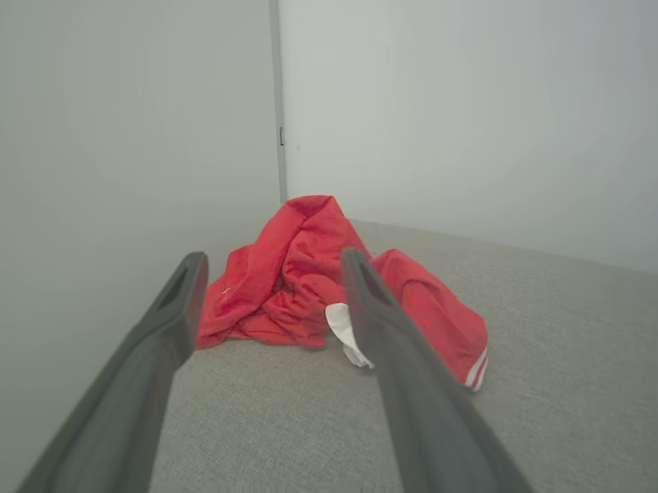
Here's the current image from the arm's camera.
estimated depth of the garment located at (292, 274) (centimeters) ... 31.9
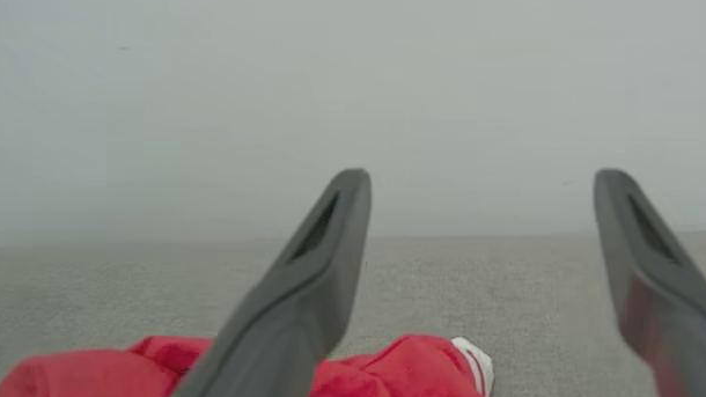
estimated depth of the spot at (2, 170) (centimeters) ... 81.4
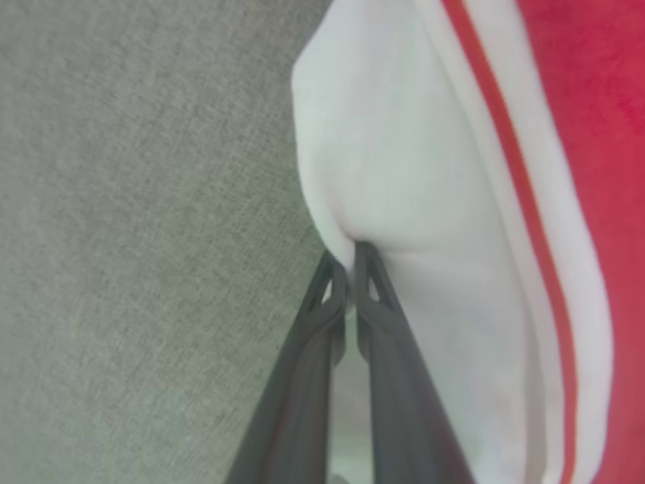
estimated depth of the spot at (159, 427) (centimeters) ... 13.1
